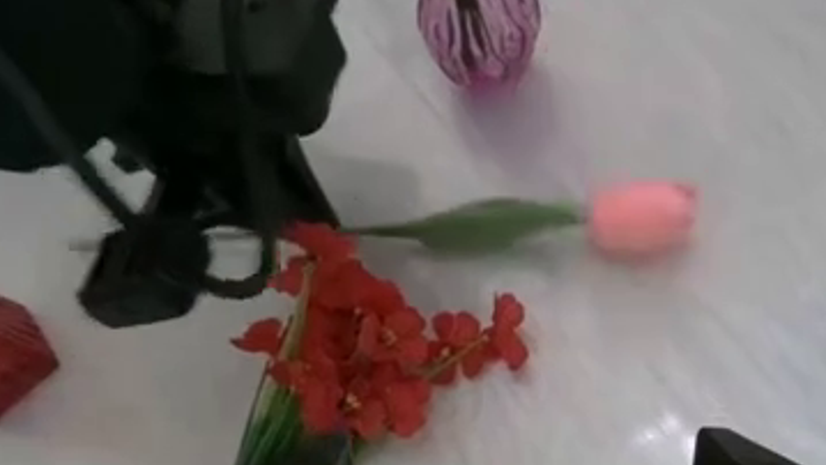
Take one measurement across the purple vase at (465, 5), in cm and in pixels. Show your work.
Real span ≈ 6.0 cm
Edge pixels: (417, 5), (539, 5)
Span in the image = 539 - 417 = 122 px
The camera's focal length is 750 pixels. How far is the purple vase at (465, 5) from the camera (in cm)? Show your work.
Depth = focal length · real span / span in the image = 750 · 6.0 / 122 = 36.9 cm
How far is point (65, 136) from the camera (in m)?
0.218
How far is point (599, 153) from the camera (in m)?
0.384
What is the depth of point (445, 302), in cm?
37.0
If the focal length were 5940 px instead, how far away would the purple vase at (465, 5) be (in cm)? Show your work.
Depth = focal length · real span / span in the image = 5940 · 6.0 / 122 = 292.1 cm
